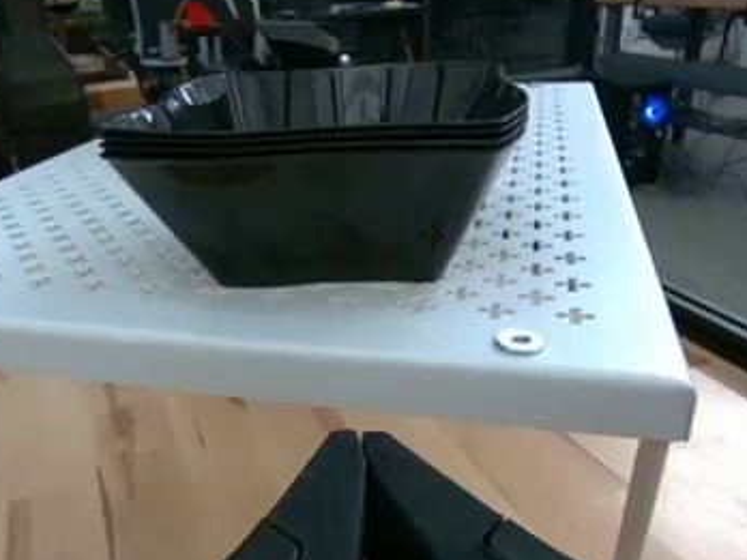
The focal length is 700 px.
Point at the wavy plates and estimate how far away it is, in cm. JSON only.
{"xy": [312, 159], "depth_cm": 13.4}
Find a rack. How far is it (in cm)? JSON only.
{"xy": [13, 269], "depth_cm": 18.9}
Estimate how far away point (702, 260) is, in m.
2.68
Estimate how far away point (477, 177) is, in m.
0.14
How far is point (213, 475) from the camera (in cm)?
34.9
